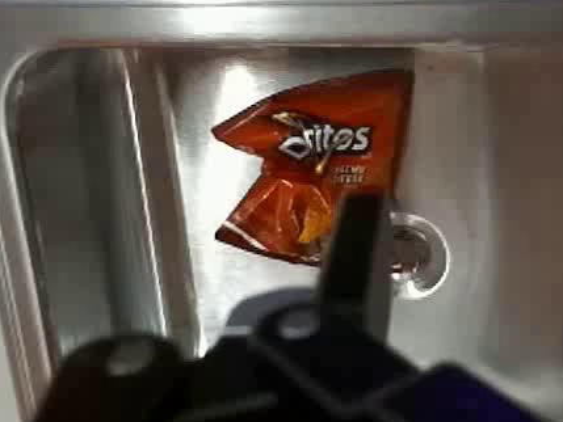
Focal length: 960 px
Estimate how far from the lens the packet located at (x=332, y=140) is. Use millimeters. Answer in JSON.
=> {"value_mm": 619}
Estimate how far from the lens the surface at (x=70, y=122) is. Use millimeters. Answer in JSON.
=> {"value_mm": 670}
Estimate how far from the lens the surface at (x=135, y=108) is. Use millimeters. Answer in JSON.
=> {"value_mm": 691}
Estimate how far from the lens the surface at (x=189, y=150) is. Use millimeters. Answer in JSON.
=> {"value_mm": 703}
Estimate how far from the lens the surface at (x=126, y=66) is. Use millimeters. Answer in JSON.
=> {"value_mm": 680}
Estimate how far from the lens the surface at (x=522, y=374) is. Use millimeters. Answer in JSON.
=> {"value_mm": 693}
